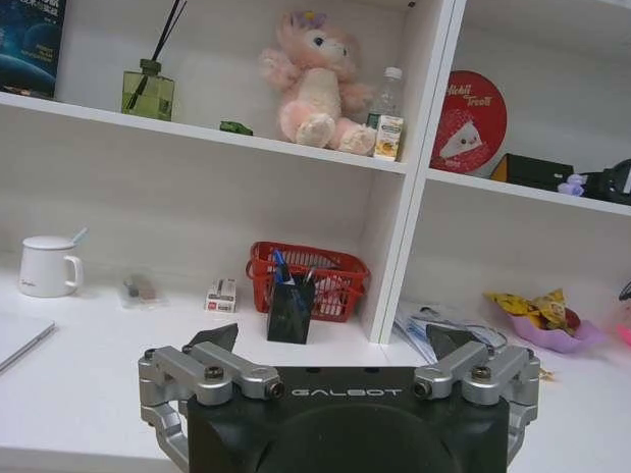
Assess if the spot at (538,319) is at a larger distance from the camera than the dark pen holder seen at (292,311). yes
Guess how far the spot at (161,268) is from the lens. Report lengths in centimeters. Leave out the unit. 86.7
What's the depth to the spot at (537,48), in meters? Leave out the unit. 0.849
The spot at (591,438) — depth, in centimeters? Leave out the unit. 55.4
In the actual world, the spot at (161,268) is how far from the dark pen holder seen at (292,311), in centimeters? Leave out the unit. 37.5
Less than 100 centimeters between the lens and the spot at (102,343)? yes
